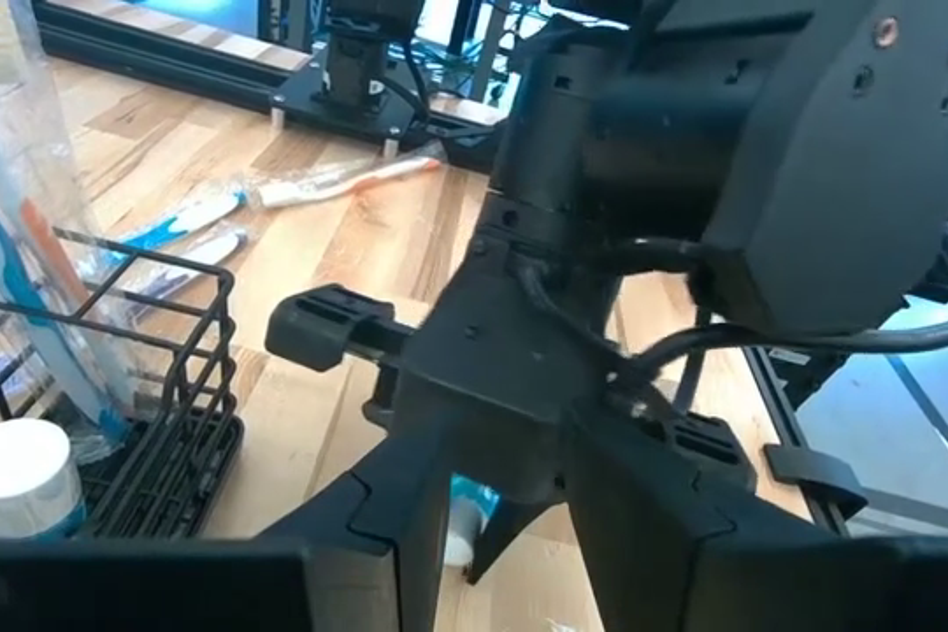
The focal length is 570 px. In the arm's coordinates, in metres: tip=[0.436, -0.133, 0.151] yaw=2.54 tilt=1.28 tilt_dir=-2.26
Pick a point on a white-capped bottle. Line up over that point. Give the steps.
White-capped bottle: pixel (18, 483)
Where the gripper would land: below the image
Offset right in the image ≈ -0.105 m
Offset up in the image ≈ 0.009 m
Image right, in the arm's axes = (cos(yaw), sin(yaw)) = (cos(2.54), sin(2.54)) = (-0.824, 0.566)
Image up, in the arm's axes = (-sin(yaw), cos(yaw)) = (-0.566, -0.824)
Move = offset right × image right + offset up × image up = -0.105 × (-0.824, 0.566) + 0.009 × (-0.566, -0.824) = (0.081, -0.067) m
Goal = tip + move = (0.436, -0.133) + (0.081, -0.067) = (0.517, -0.200) m
Distance to move = √(0.081² + (-0.067)²) = 0.105 m
Lined up before the move (within 0.02 m)? 0.105 ≥ 0.02, so no
